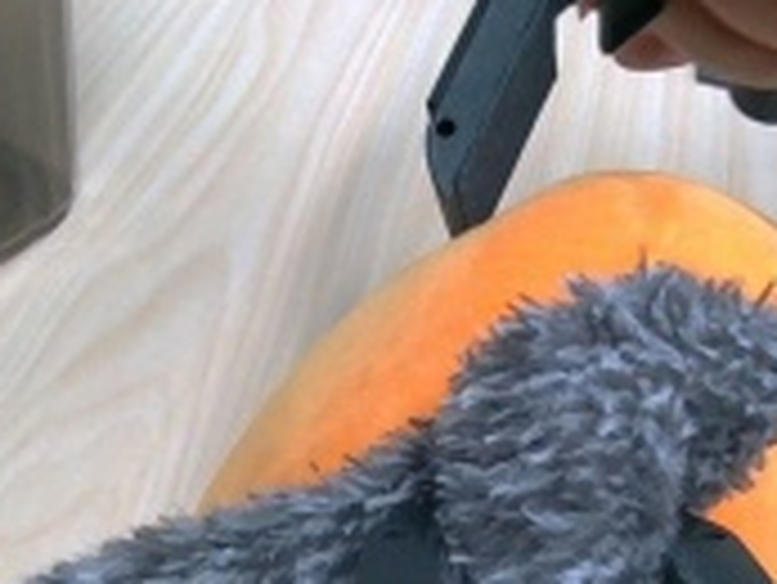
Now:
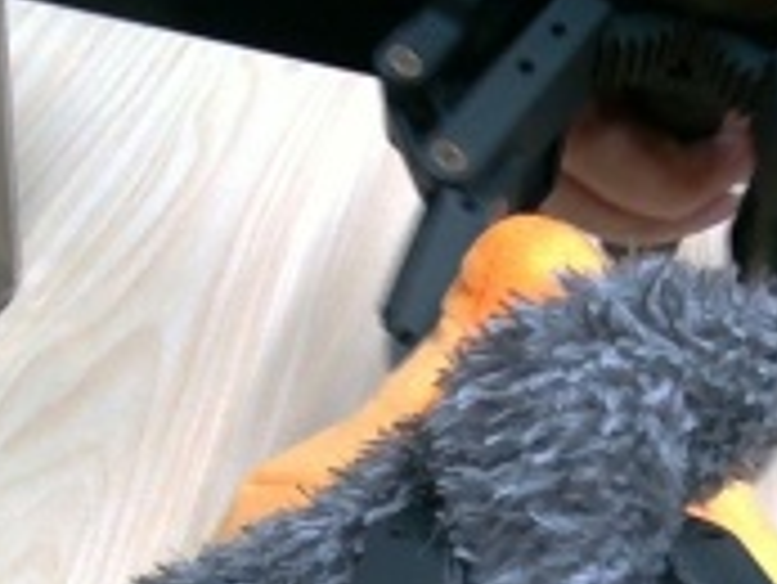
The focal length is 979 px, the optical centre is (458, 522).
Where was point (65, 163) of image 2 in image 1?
[124, 62]
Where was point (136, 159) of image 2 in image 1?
[200, 59]
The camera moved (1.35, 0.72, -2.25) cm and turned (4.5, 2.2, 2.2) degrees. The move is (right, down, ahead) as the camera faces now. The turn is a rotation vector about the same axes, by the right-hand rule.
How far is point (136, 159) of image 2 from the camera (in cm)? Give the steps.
In image 1: (200, 59)
Lens distortion: small
With the camera's turn undone = (200, 59) rotated by (-4.5, -2.2, -2.2) degrees = (153, 156)
Disparity in x = 153 - 136 = 17 px
Pixels from centre = 153 - 458 = -305 px
Depth = (focal length * move right - pixels from centre * move ahead) / disparity = (979 * 1.35 - (-305) * (-2.25)) / 17 = (1321.65 - 686.25) / 17 = 635.4 / 17 = 37.4 cm
